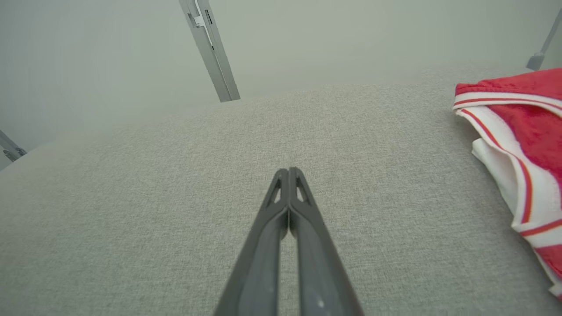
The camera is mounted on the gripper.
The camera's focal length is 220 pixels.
Seen from the camera, the surface at column 221, row 256 lies at a depth of 172 millimetres.
Comparing the surface at column 198, row 260 and the surface at column 157, row 219, the more distant object is the surface at column 157, row 219.
Measured from the camera, the farther of the surface at column 102, row 95 and the surface at column 87, row 170 is the surface at column 102, row 95.
In this photo, of the surface at column 214, row 179 and the surface at column 443, row 29, the more distant one is the surface at column 443, row 29.
The estimated distance from the surface at column 87, row 170 to the surface at column 102, row 95 is 600 millimetres.
Between the surface at column 214, row 179 and the surface at column 221, row 256, the distance is 89 millimetres.
